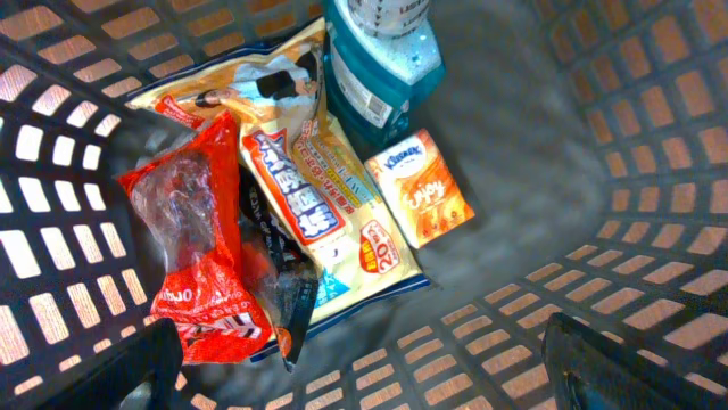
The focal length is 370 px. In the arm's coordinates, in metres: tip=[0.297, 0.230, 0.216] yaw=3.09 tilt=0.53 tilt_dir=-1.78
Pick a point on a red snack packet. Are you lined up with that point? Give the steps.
Red snack packet: at (183, 193)
Where the gripper would land: (344, 274)
Gap right in the image ~ -0.094 m
Gap up in the image ~ 0.048 m
Image right, in the arm's axes = (cos(yaw), sin(yaw)) = (cos(3.09), sin(3.09)) = (-0.999, 0.052)
Image up, in the arm's axes = (-sin(yaw), cos(yaw)) = (-0.052, -0.999)
Move = gap right * image right + gap up * image up = -0.094 * (-0.999, 0.052) + 0.048 * (-0.052, -0.999) = (0.091, -0.053) m
Target = tip + move = (0.297, 0.230) + (0.091, -0.053) = (0.388, 0.177) m
Distance to move = sqrt(0.091**2 + (-0.053)**2) = 0.105 m
Lined up (within 0.02 m)? 0.105 >= 0.02, so no
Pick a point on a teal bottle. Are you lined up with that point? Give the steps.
Teal bottle: at (385, 68)
Where the gripper would land: (344, 274)
Gap right in the image ~ 0.015 m
Gap up in the image ~ 0.099 m
Image right, in the arm's axes = (cos(yaw), sin(yaw)) = (cos(3.09), sin(3.09)) = (-0.999, 0.052)
Image up, in the arm's axes = (-sin(yaw), cos(yaw)) = (-0.052, -0.999)
Move = gap right * image right + gap up * image up = 0.015 * (-0.999, 0.052) + 0.099 * (-0.052, -0.999) = (-0.020, -0.098) m
Target = tip + move = (0.297, 0.230) + (-0.020, -0.098) = (0.277, 0.132) m
Distance to move = sqrt((-0.020)**2 + (-0.098)**2) = 0.100 m
Lined up (within 0.02 m)? 0.100 >= 0.02, so no
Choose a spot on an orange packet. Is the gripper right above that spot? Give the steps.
Orange packet: at (407, 170)
Where the gripper would land: (344, 274)
Gap right in the image ~ 0.044 m
Gap up in the image ~ 0.069 m
Image right, in the arm's axes = (cos(yaw), sin(yaw)) = (cos(3.09), sin(3.09)) = (-0.999, 0.052)
Image up, in the arm's axes = (-sin(yaw), cos(yaw)) = (-0.052, -0.999)
Move = gap right * image right + gap up * image up = 0.044 * (-0.999, 0.052) + 0.069 * (-0.052, -0.999) = (-0.048, -0.067) m
Target = tip + move = (0.297, 0.230) + (-0.048, -0.067) = (0.249, 0.163) m
Distance to move = sqrt((-0.048)**2 + (-0.067)**2) = 0.082 m
Lined up (within 0.02 m)? 0.082 >= 0.02, so no
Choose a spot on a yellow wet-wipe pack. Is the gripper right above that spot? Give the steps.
Yellow wet-wipe pack: at (302, 161)
Where the gripper would land: (344, 274)
Gap right in the image ~ -0.029 m
Gap up in the image ~ 0.074 m
Image right, in the arm's axes = (cos(yaw), sin(yaw)) = (cos(3.09), sin(3.09)) = (-0.999, 0.052)
Image up, in the arm's axes = (-sin(yaw), cos(yaw)) = (-0.052, -0.999)
Move = gap right * image right + gap up * image up = -0.029 * (-0.999, 0.052) + 0.074 * (-0.052, -0.999) = (0.025, -0.075) m
Target = tip + move = (0.297, 0.230) + (0.025, -0.075) = (0.322, 0.155) m
Distance to move = sqrt(0.025**2 + (-0.075)**2) = 0.079 m
Lined up (within 0.02 m)? 0.079 >= 0.02, so no
